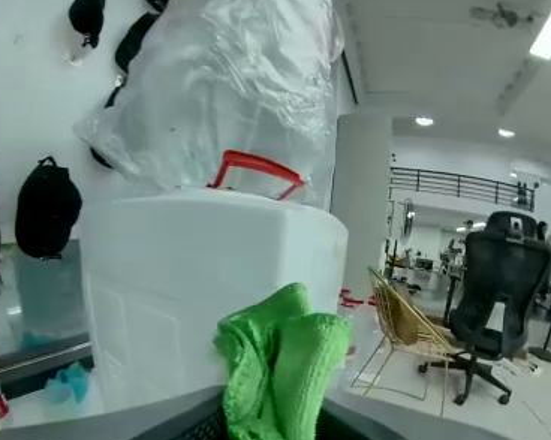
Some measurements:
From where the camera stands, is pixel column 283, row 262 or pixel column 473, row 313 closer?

Between pixel column 473, row 313 and pixel column 283, row 262, the nearer to the camera turns out to be pixel column 283, row 262.

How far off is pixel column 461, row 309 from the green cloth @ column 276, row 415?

In the real scene, the green cloth @ column 276, row 415 and pixel column 461, row 309 are separated by 1617 mm, point to point.

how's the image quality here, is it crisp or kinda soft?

it's a bit soft and grainy, with fine detail getting lost in the background.

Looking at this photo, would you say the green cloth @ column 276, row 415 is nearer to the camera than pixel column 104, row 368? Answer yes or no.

yes

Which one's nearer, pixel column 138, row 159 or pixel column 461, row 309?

Of pixel column 138, row 159 and pixel column 461, row 309, the one in front from the camera's view is pixel column 138, row 159.

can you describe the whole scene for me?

a big white container stands close to the camera, with clear plastic and a red handle at its top and a green cloth held in front of it. black caps hang on the wall to the left. on the right there's a bright open indoor space with a gold wire-frame chair, a black office chair and a railed upper level.

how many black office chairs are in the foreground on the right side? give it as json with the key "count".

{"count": 1}

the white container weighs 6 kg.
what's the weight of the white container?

the white container weighs 6 kg.

